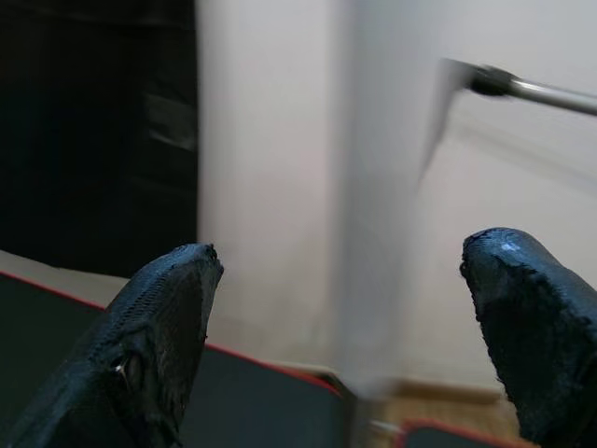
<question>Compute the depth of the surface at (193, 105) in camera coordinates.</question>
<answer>0.455 m.</answer>
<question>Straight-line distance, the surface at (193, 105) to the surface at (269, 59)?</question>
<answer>0.108 m.</answer>
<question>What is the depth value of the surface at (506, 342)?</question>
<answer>0.081 m.</answer>
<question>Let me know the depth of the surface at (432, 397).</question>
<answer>0.829 m.</answer>
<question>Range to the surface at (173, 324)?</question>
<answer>0.073 m.</answer>
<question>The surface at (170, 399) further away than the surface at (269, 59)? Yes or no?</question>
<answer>No.</answer>
